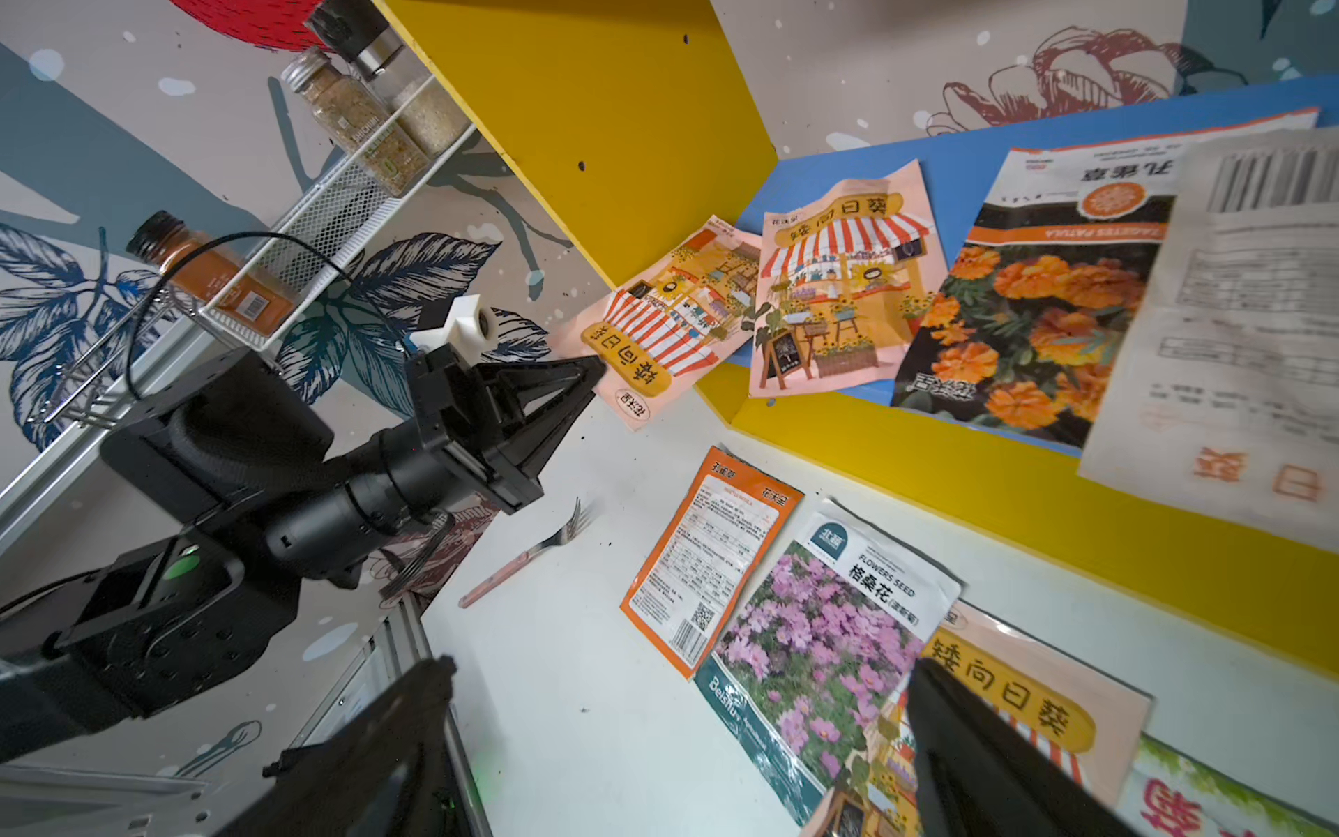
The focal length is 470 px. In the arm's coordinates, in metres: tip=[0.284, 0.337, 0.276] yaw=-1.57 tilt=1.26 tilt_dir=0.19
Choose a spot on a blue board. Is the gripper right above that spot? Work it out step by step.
Blue board: at (959, 158)
Where the gripper would land: (916, 810)
Offset right in the image ≈ 0.150 m
Offset up in the image ≈ 0.292 m
Image right, in the arm's axes = (cos(yaw), sin(yaw)) = (cos(-1.57), sin(-1.57)) = (0.001, -1.000)
Image up, in the arm's axes = (-sin(yaw), cos(yaw)) = (1.000, 0.001)
Move = offset right · image right + offset up · image up = 0.150 · (0.001, -1.000) + 0.292 · (1.000, 0.001) = (0.292, -0.150) m
Goal = tip + move = (0.284, 0.337) + (0.292, -0.150) = (0.576, 0.187) m
Length of the move = √(0.292² + (-0.150)²) = 0.328 m
Lined up (within 0.02 m)? 0.328 ≥ 0.02, so no
